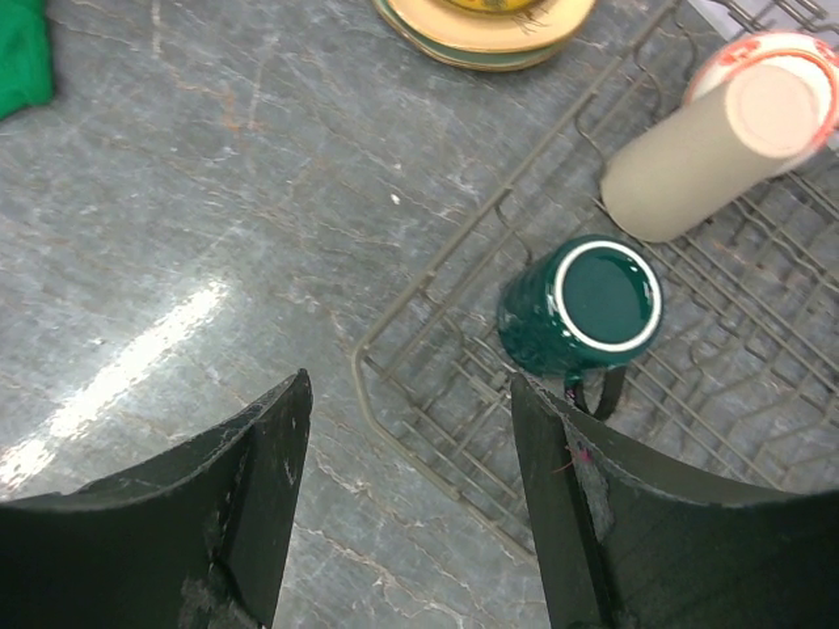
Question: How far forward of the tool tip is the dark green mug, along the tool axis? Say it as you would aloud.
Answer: One hundred eighteen millimetres

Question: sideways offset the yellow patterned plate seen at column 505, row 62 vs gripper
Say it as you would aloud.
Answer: Seventy-four millimetres to the right

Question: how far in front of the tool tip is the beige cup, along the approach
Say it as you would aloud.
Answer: One hundred ninety-three millimetres

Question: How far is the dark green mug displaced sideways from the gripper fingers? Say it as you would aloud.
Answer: One hundred one millimetres to the right

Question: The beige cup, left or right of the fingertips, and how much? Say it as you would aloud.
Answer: One hundred eighty-nine millimetres to the right

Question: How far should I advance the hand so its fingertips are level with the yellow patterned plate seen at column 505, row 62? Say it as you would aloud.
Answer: Three hundred thirty-five millimetres

